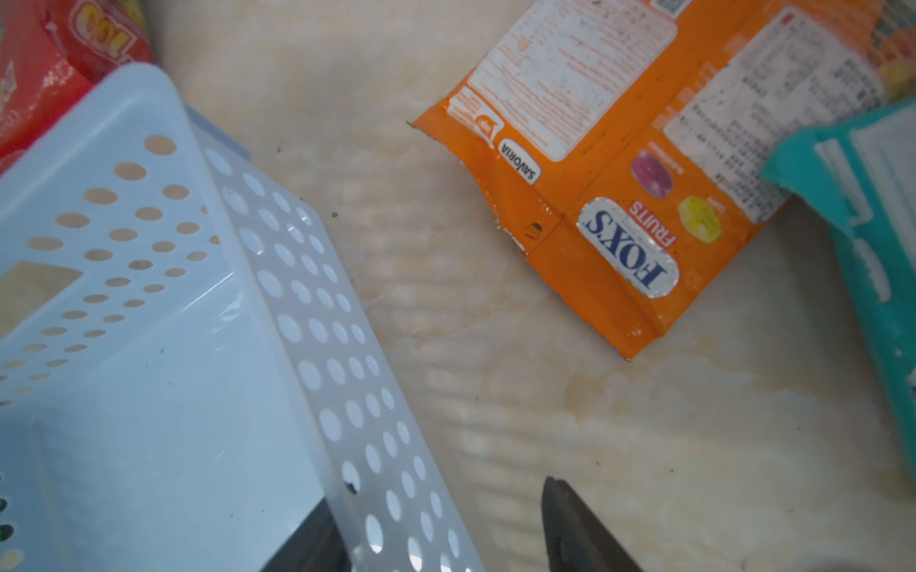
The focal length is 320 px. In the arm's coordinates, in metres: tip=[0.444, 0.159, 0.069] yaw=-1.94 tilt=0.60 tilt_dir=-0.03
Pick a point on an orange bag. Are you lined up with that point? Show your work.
Orange bag: pixel (594, 208)
Going straight down, the gripper lands at: (479, 435)
Error right in the image ≈ 0.049 m
Error up in the image ≈ 0.091 m
Image right, in the arm's axes = (cos(yaw), sin(yaw)) = (cos(-1.94), sin(-1.94)) = (-0.361, -0.933)
Image up, in the arm's axes = (-sin(yaw), cos(yaw)) = (0.933, -0.361)
Move = error right × image right + error up × image up = 0.049 × (-0.361, -0.933) + 0.091 × (0.933, -0.361) = (0.067, -0.079) m
New position = tip + move = (0.444, 0.159) + (0.067, -0.079) = (0.511, 0.080) m
Length of the move = √(0.067² + (-0.079)²) = 0.104 m
Lined up (within 0.02 m)? 0.104 ≥ 0.02, so no
